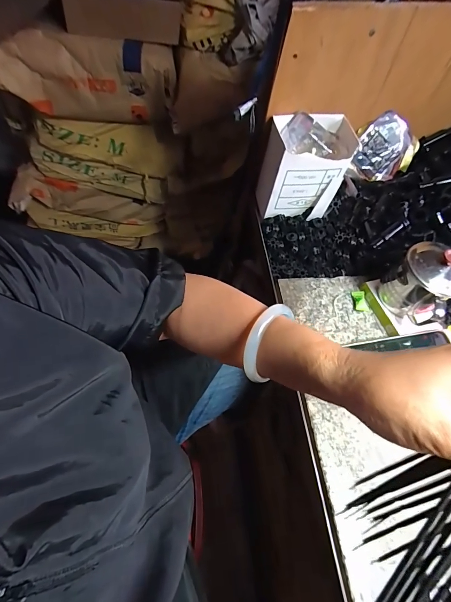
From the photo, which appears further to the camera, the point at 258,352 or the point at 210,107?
the point at 210,107

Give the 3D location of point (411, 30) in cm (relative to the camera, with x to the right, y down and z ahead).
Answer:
(24.4, -35.7, 41.8)

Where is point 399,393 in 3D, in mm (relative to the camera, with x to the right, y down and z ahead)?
(94, 50, 176)

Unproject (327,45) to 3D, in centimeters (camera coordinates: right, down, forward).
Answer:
(13.3, -33.7, 41.2)

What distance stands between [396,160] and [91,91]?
0.759 metres

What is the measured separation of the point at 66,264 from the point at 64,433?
0.406ft

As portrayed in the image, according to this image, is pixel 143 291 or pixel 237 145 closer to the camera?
pixel 143 291

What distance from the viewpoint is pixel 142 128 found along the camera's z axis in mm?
901

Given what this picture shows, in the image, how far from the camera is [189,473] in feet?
1.415

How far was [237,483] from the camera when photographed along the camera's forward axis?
0.886m

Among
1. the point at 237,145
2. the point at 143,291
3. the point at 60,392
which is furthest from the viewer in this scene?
the point at 237,145

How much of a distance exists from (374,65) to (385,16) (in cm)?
5.9

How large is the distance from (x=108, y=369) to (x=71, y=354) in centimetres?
6.0

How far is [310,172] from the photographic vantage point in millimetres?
497

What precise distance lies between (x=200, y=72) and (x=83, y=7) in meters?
0.311

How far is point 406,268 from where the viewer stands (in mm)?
435

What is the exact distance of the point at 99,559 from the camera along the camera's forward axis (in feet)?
0.740

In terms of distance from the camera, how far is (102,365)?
0.841 ft

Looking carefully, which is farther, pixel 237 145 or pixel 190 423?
pixel 237 145

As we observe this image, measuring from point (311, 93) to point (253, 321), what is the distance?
0.410 metres

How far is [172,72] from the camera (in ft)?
2.557

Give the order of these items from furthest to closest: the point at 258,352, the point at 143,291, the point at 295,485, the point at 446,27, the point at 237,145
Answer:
the point at 237,145 > the point at 295,485 > the point at 446,27 > the point at 143,291 > the point at 258,352

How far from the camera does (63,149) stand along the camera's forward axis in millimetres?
934
